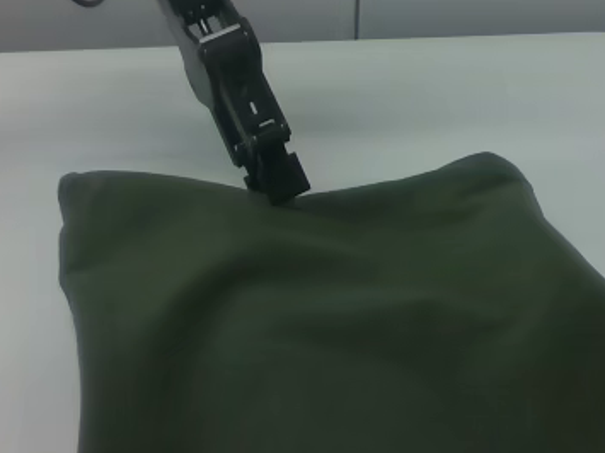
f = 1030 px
From where the picture was taken, pixel [406, 4] is about 0.818m away.
Pixel [247, 341] appears at a camera distance of 0.405m.
Comparing how far pixel [161, 424] and pixel [94, 315] are from the camera, the farther is pixel [94, 315].
Relative to pixel [460, 414], pixel [466, 137] is further back by 0.250m.
From the lens, pixel [592, 314] is about 0.418m away.
Taking depth into account, pixel [592, 314] and pixel [94, 315] are 0.204m apart.
The distance of pixel [161, 424] from pixel [466, 137] is about 0.312m.
